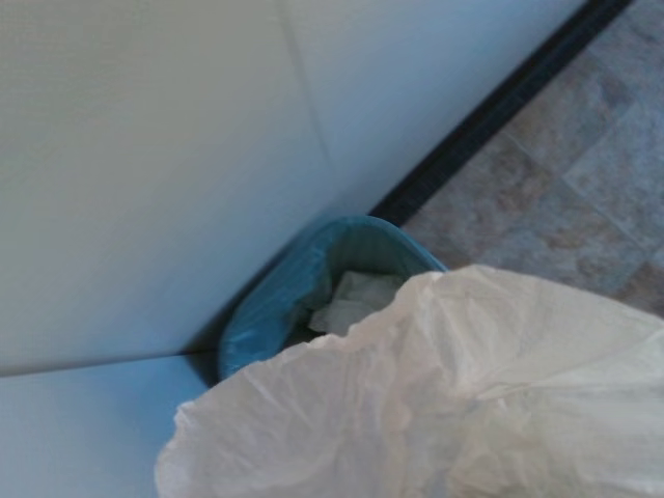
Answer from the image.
Q1. Can you see the trash bin? Yes or no?
A1. yes

